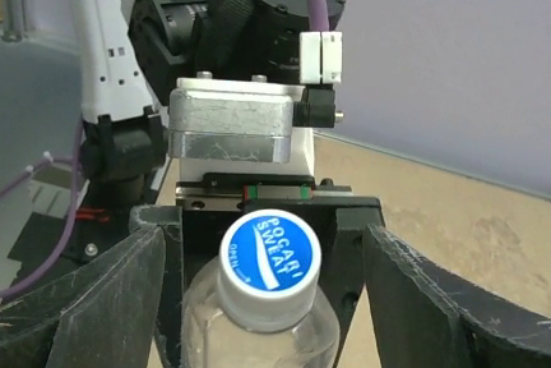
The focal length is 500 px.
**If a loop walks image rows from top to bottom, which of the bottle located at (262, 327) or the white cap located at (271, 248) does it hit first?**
The white cap.

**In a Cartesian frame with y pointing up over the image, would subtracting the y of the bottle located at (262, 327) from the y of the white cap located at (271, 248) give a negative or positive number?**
Positive.

